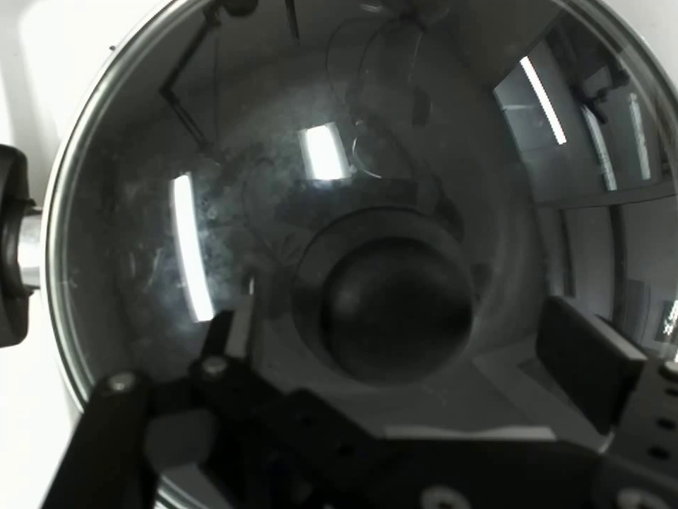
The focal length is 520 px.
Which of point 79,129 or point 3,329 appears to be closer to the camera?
point 79,129

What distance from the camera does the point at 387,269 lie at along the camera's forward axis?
0.503ft

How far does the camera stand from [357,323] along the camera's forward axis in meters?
0.154

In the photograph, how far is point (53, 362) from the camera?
1.036 ft

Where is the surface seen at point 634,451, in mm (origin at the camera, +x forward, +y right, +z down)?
(90, 49, 33)

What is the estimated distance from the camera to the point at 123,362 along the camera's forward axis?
193mm

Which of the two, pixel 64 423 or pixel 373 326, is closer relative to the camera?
pixel 373 326

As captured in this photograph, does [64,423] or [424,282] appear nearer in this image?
[424,282]

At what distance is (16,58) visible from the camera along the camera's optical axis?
268 millimetres

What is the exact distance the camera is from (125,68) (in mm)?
179

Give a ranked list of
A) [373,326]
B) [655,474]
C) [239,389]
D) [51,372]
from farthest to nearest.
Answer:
[51,372], [373,326], [239,389], [655,474]

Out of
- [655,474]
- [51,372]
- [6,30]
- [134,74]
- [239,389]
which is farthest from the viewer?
[51,372]

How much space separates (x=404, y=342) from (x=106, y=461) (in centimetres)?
9.1

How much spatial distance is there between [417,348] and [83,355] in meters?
0.125

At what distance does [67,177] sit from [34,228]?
3.7 cm

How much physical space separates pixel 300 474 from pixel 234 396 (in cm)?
2.5

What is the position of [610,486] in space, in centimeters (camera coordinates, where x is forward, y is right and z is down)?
(7.9, 3.9, 3.4)

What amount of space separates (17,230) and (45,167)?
3.67 inches

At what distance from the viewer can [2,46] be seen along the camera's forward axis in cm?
26.1

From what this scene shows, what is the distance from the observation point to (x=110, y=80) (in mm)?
179

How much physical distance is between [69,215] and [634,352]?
184mm

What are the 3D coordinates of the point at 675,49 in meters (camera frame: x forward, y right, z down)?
(0.305, 0.188, -0.115)

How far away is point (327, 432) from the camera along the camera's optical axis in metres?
0.089
